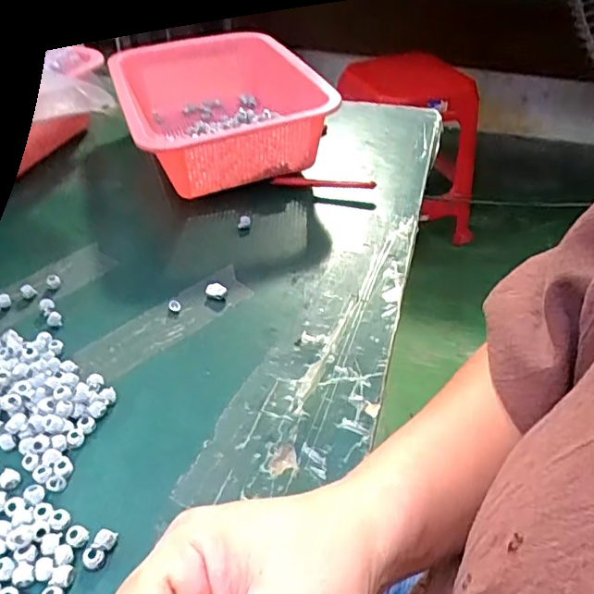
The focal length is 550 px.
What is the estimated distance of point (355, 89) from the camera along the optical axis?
1.296 metres

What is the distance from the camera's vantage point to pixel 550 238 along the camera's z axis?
175.9 cm

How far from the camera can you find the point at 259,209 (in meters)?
0.516

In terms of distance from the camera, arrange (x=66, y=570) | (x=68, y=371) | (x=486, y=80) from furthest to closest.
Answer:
(x=486, y=80), (x=68, y=371), (x=66, y=570)

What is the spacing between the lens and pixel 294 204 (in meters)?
0.520

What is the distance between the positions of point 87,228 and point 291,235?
0.184 m

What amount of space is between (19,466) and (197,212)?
268mm

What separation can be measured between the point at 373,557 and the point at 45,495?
19.9cm

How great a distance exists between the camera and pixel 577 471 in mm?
165

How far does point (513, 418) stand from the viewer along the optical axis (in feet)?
0.887

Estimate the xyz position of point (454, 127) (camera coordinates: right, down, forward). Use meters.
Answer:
(0.415, -0.446, 1.456)

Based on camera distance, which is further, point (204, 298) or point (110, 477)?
point (204, 298)

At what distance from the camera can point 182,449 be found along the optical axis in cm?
33.7

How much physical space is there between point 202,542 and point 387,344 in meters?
0.234

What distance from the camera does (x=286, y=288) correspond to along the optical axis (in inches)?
17.17

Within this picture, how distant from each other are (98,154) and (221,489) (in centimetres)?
41.6

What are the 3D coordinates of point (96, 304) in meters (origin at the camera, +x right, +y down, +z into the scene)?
(-0.155, 0.006, 0.428)

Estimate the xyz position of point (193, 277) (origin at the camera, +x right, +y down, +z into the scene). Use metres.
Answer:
(-0.083, -0.016, 0.445)

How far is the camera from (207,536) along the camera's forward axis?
0.640 feet

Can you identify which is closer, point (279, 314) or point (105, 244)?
point (279, 314)

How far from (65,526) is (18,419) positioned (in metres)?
0.080

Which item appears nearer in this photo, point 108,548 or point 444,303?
point 108,548

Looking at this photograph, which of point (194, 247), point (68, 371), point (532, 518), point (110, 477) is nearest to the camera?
point (532, 518)
